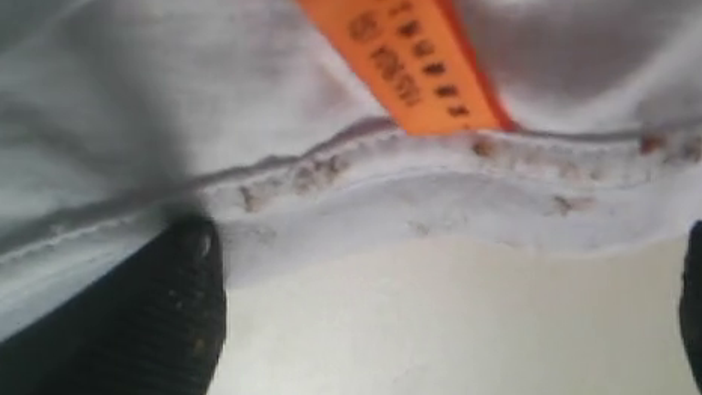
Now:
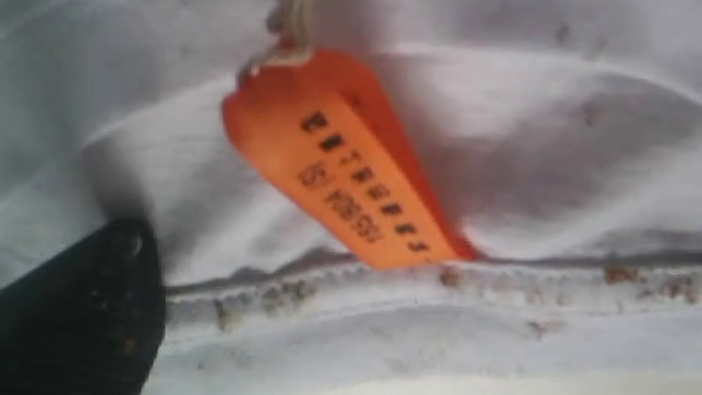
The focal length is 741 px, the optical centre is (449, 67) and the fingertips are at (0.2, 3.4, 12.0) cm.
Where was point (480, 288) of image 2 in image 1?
[512, 160]
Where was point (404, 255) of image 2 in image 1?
[442, 120]
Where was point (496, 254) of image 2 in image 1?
[532, 126]
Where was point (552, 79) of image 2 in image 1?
out of view
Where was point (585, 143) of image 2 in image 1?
[617, 2]
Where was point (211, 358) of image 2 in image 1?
[233, 237]
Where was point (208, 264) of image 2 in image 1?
[232, 150]
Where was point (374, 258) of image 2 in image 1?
[411, 123]
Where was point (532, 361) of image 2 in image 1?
[556, 237]
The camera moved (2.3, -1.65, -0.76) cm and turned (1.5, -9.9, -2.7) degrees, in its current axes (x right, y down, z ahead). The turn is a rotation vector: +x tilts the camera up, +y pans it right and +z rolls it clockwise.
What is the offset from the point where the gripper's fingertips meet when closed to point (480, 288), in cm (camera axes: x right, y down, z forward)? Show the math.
Same point in image 1: (512, 160)
Lens distortion: small
Corrected for the turn = (512, 160) rotated by (-1.5, 9.9, 2.7) degrees = (640, 189)
Parallax in x = 640 − 480 = 160 px
Pixels from centre = 640 − 449 = 191 px
Depth = (focal length × move right − pixels from centre × move ahead) ÷ parallax = (741 × 2.3 − 191 × (-0.76)) ÷ 160 = (1704.3 − (-145.16)) ÷ 160 = 1849.46 ÷ 160 = 11.6 cm
Right of the camera = (x − centre x) × depth ÷ focal length = (480 − 449) × 11.6 ÷ 741 = 0.5 cm
Down from the camera = (y − centre y) × depth ÷ focal length = (288 − 67) × 11.6 ÷ 741 = 3.5 cm
From the fingertips = (right, down, depth) − fingertips = (0.5, 3.5, 11.6) − (0.2, 3.4, 12.0) = (0.3, 0.1, -0.4) cm
If I closed now, would that point be between the fingertips? yes
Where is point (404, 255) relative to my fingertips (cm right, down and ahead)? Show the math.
Same point in image 1: (442, 120)
Lens distortion: small
Corrected for the turn = (442, 120) rotated by (-1.5, 9.9, 2.7) degrees = (568, 143)
Parallax in x = 568 − 404 = 164 px
Pixels from centre = 568 − 449 = 119 px
Depth = (focal length × move right − pixels from centre × move ahead) ÷ parallax = (741 × 2.3 − 119 × (-0.76)) ÷ 164 = (1704.3 − (-90.44)) ÷ 164 = 1794.74 ÷ 164 = 10.9 cm
Right of the camera = (x − centre x) × depth ÷ focal length = (404 − 449) × 10.9 ÷ 741 = -0.7 cm
Down from the camera = (y − centre y) × depth ÷ focal length = (255 − 67) × 10.9 ÷ 741 = 2.8 cm
From the fingertips = (right, down, depth) − fingertips = (-0.7, 2.8, 10.9) − (0.2, 3.4, 12.0) = (-0.9, -0.6, -1.1) cm
If I closed now, would that point be between the fingertips? yes
